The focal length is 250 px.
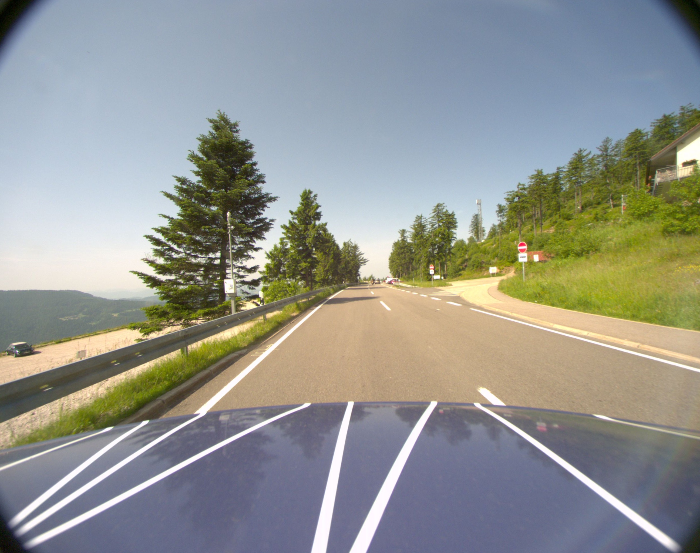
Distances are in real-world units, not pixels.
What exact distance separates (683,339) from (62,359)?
49701 mm

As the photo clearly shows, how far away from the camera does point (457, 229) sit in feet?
249

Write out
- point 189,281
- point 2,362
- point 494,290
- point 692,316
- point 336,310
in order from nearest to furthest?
point 692,316 < point 336,310 < point 189,281 < point 494,290 < point 2,362

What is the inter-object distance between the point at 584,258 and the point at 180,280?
88.3 ft

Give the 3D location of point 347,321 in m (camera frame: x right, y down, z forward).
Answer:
(-0.16, 1.62, 9.42)

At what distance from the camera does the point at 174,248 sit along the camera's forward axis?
1289 centimetres

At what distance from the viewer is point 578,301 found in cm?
874

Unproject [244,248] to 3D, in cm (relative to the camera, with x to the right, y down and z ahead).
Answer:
(-681, -192, 1562)

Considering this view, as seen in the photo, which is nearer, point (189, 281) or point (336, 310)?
point (336, 310)

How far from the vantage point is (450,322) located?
8522 millimetres

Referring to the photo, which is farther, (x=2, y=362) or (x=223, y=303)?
(x=2, y=362)

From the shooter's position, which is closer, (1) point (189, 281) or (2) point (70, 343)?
(1) point (189, 281)

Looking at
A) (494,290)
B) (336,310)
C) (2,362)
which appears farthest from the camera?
(2,362)

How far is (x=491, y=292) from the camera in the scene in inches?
706

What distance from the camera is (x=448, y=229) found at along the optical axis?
77253mm

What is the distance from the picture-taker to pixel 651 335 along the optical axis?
5806mm

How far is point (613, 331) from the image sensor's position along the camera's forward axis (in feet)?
20.5

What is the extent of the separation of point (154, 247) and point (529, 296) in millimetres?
18635

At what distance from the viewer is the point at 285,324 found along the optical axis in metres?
9.09

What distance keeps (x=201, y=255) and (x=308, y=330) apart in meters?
8.22

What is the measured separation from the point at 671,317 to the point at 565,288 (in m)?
4.46

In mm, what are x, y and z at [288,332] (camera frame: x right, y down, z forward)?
(-2027, 1692, 7855)

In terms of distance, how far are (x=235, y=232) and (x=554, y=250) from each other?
23.0m
